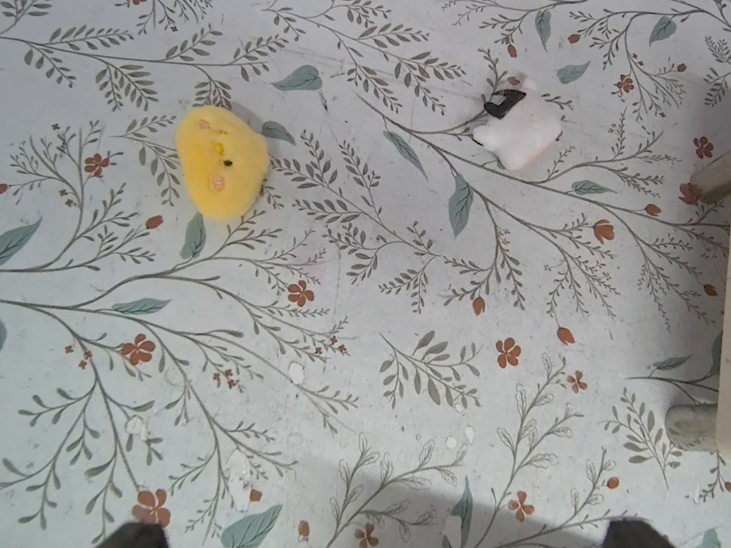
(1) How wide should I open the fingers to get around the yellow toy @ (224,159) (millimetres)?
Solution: 46 millimetres.
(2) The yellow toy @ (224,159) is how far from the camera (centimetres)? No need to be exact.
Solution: 27 centimetres.
